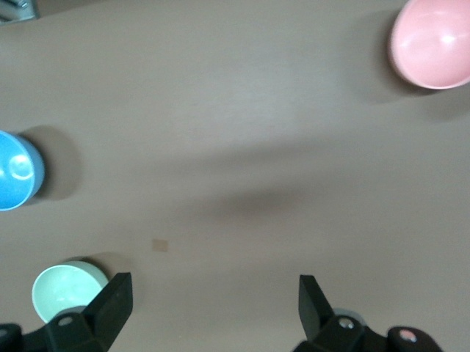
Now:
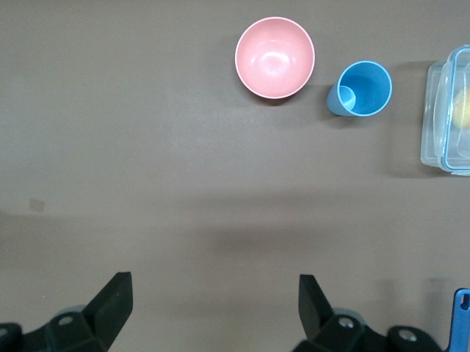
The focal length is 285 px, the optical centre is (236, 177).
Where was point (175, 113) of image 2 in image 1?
[306, 121]
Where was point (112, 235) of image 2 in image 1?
[247, 266]
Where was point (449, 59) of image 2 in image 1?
out of view
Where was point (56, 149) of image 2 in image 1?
[172, 182]
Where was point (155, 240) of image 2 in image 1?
[295, 265]
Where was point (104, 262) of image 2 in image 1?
[241, 294]
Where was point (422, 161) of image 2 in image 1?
out of view
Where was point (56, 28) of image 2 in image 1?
[154, 44]
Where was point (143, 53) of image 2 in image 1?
[260, 56]
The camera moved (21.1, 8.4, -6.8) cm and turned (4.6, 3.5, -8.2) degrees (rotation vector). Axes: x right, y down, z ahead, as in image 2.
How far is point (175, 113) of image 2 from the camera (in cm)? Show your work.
In image 1: (306, 121)
Lens distortion: small
Without the rotation = (306, 121) rotated by (-4.6, -3.5, 8.2) degrees = (293, 154)
Disparity in x = 293 - 175 = 118 px
Pixels from centre = 293 - 236 = 57 px
Depth = (focal length · move right - pixels from centre · move ahead) / disparity = (285 · 21.1 - 57 · (-6.8)) / 118 = (6013.5 - (-387.6)) / 118 = 6401.1 / 118 = 54.2 cm
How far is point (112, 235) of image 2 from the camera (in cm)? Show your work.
In image 1: (247, 266)
Lens distortion: small
Without the rotation = (247, 266) rotated by (-4.6, -3.5, 8.2) degrees = (215, 291)
Disparity in x = 215 - 112 = 103 px
Pixels from centre = 215 - 236 = -21 px
Depth = (focal length · move right - pixels from centre · move ahead) / disparity = (285 · 21.1 - (-21) · (-6.8)) / 103 = (6013.5 - 142.8) / 103 = 5870.7 / 103 = 57.0 cm
